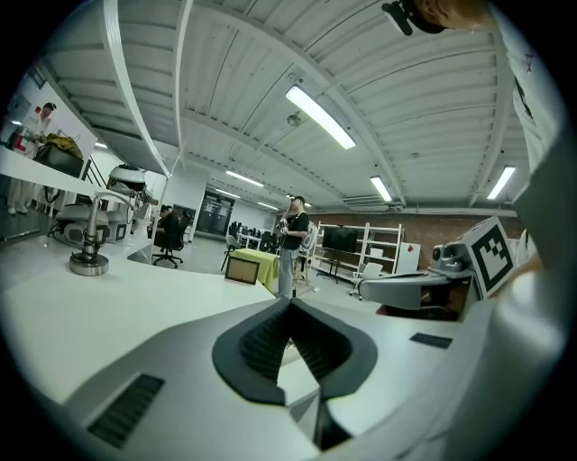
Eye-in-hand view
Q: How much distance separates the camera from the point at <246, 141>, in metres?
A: About 2.41 m
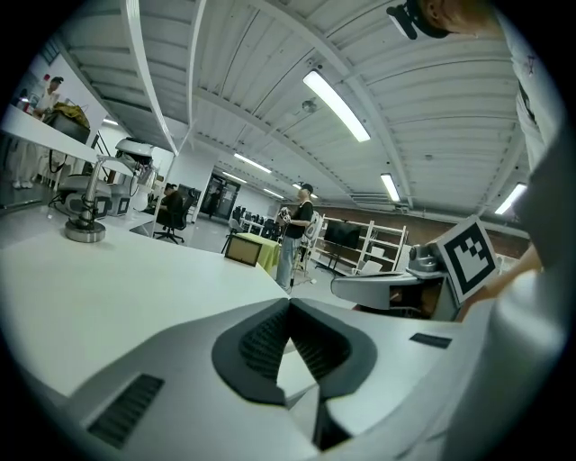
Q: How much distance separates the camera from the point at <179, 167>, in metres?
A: About 3.57 m
